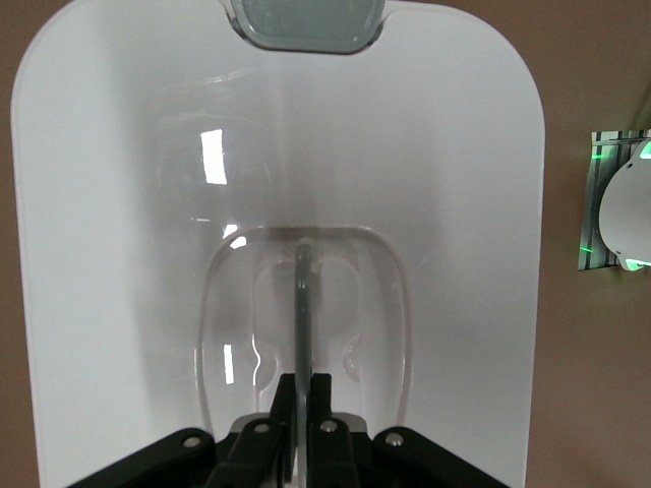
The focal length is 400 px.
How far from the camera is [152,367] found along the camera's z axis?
19.2 cm

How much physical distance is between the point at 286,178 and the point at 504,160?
0.111m

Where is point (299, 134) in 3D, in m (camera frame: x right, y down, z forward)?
(-0.014, -0.055, 0.192)

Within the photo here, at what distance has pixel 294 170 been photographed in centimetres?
19.5

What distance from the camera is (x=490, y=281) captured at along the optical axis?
21.2 centimetres

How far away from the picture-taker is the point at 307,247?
192mm

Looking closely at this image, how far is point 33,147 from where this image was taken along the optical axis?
6.62 inches

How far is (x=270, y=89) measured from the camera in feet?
0.611

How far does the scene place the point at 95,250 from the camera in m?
0.182

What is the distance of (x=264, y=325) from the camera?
7.76 inches

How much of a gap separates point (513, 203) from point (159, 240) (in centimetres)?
18.0

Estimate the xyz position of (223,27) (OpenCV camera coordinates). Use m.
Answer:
(-0.047, -0.098, 0.175)

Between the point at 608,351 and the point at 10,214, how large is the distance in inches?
31.37

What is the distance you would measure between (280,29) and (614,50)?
53.0 centimetres

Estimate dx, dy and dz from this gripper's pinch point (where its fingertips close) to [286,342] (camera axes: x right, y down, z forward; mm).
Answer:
(-11, -16, 31)

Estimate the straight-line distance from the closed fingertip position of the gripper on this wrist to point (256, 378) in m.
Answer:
0.042

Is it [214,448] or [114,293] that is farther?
[114,293]

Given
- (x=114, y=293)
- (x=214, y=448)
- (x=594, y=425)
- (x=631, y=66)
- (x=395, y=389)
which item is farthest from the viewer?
(x=594, y=425)

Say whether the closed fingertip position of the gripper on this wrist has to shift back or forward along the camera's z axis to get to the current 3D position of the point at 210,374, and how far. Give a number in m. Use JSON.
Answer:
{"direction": "forward", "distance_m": 0.034}

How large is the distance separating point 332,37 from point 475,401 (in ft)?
0.669

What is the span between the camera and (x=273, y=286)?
0.644ft

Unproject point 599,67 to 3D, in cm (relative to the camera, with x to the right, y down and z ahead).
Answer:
(34.9, -23.3, 50.3)

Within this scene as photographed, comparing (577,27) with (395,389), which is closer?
(395,389)

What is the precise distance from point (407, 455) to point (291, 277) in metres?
0.108

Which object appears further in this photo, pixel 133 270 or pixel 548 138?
pixel 548 138

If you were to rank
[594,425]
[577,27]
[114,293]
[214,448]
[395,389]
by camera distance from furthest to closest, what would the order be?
1. [594,425]
2. [577,27]
3. [395,389]
4. [114,293]
5. [214,448]

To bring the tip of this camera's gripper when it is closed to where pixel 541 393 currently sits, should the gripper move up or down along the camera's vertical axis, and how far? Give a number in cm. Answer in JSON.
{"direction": "down", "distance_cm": 15.9}
